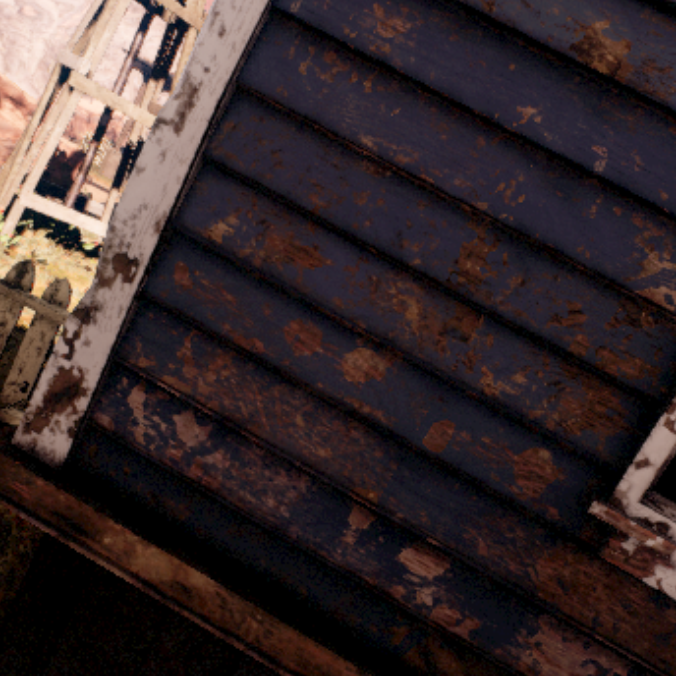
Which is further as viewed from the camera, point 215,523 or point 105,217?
point 105,217

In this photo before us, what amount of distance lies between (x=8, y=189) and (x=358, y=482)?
8898 millimetres

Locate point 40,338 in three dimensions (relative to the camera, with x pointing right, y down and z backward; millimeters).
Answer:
(-1828, 28, -4146)

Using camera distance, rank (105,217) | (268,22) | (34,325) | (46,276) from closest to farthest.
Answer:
(268,22)
(34,325)
(46,276)
(105,217)

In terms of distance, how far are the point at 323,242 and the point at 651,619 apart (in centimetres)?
137

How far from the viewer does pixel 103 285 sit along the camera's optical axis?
6.26 feet

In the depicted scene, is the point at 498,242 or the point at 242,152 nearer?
the point at 498,242

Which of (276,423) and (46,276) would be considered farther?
(46,276)

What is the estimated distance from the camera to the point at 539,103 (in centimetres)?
161

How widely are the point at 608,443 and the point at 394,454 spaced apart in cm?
58

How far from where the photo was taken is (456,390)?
1.70 metres

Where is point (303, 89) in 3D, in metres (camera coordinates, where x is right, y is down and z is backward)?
(-0.08, -0.66, -1.76)

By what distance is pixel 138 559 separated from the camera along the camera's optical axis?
6.00ft

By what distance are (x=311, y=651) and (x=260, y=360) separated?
2.72ft

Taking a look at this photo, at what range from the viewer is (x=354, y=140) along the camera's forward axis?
5.66 feet

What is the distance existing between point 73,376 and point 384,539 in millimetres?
1032

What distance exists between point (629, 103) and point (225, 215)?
1108mm

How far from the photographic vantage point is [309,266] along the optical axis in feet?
5.83

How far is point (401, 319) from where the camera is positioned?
5.64 ft

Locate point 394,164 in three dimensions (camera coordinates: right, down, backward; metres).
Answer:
(0.16, -0.45, -1.70)

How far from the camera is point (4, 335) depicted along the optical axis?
13.7 feet

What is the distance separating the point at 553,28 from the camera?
1.60 meters

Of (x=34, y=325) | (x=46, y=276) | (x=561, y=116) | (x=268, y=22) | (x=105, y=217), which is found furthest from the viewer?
(x=105, y=217)
